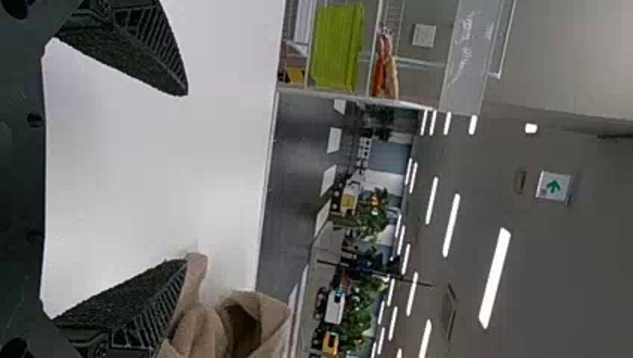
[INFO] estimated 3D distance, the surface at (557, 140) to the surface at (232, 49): 3.66 m
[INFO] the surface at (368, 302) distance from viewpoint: 11.34 m
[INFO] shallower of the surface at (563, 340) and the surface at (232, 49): the surface at (232, 49)
